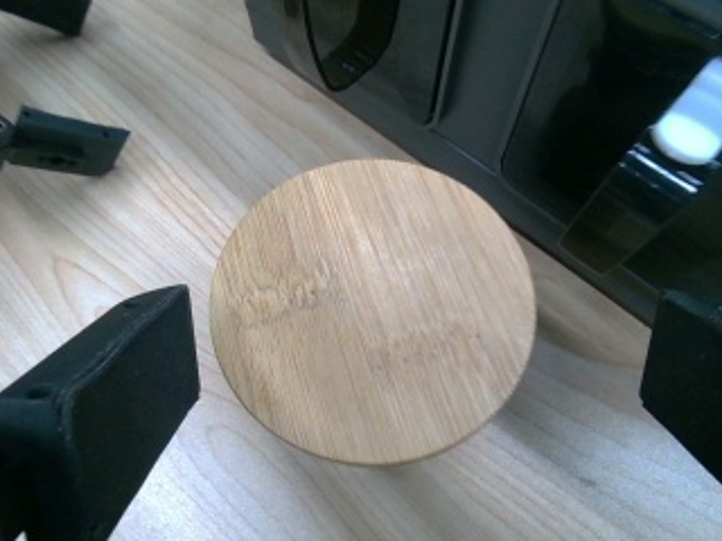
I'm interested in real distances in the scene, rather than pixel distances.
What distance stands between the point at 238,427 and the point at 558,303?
0.142 m

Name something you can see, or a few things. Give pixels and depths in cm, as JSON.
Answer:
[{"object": "round wooden lid", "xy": [373, 309], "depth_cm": 11.5}]

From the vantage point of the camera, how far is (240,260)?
12.3cm

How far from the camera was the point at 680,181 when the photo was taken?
4.24 inches

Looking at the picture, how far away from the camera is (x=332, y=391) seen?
107 millimetres

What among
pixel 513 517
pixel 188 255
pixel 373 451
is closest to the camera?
pixel 373 451

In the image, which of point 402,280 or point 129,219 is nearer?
point 402,280

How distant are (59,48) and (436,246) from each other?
10.72 inches

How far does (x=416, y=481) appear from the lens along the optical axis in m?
0.182

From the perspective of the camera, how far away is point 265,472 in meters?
0.184

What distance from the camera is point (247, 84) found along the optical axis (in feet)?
0.870

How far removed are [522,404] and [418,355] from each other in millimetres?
103

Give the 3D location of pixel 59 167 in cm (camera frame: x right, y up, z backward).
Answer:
(-14.0, 4.8, -23.1)

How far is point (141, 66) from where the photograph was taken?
271mm

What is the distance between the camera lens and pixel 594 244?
137mm

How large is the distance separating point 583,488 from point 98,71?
1.013ft

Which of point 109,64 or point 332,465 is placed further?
point 109,64

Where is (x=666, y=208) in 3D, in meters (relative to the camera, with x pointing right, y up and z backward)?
(0.071, 0.014, -0.111)
